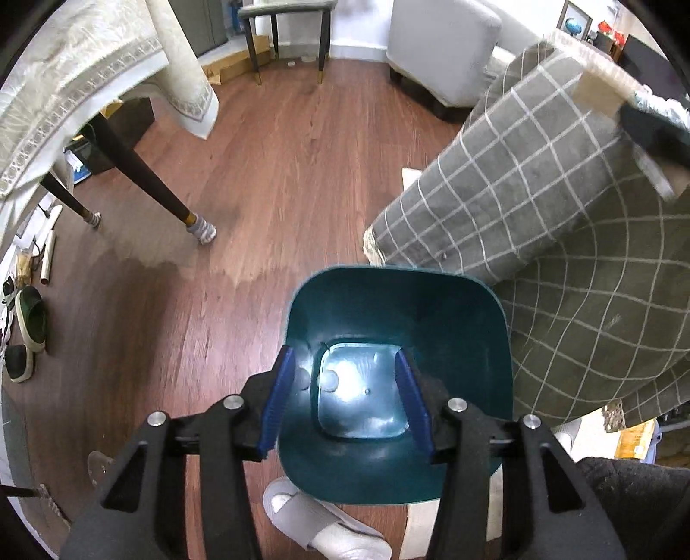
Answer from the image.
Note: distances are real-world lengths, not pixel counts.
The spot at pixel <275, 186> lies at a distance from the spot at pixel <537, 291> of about 64.5 cm.
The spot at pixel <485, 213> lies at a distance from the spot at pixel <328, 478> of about 31.8 cm.
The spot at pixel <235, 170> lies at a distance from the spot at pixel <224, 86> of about 77.2 cm.
